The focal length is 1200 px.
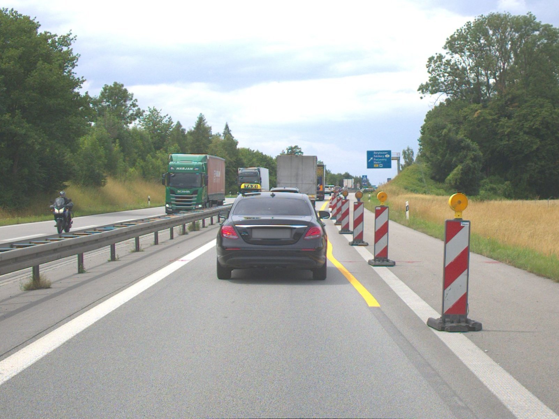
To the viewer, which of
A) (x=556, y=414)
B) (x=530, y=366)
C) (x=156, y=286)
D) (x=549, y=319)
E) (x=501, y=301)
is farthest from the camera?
(x=156, y=286)

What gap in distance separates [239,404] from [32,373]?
2253 mm

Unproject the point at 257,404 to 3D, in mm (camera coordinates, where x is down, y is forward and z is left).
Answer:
(1365, 8455, 158)

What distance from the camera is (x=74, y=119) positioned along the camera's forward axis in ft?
262

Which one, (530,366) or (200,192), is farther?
(200,192)

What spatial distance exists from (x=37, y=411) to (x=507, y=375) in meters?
3.93

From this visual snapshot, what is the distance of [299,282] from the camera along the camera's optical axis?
19389 millimetres

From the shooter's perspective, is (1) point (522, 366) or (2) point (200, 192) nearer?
(1) point (522, 366)

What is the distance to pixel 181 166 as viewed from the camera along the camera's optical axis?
78247mm

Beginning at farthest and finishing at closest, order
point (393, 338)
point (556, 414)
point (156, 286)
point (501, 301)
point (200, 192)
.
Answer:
point (200, 192), point (156, 286), point (501, 301), point (393, 338), point (556, 414)

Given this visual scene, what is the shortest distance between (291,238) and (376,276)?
3174 mm

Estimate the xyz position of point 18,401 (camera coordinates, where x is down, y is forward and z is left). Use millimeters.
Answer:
(1360, 8575, 1861)

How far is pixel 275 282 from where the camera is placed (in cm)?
1944

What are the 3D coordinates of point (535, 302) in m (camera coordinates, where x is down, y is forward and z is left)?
(1.26, 16.35, -3.50)

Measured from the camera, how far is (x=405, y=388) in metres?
9.24

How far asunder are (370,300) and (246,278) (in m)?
4.28

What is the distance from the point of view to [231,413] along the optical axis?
8141mm

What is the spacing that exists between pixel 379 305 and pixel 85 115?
65123 millimetres

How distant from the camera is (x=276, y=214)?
18.3 m

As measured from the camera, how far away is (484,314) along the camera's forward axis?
14.8 metres

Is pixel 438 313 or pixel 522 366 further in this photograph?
pixel 438 313

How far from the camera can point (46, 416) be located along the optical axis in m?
8.03

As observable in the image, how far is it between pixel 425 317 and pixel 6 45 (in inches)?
2705
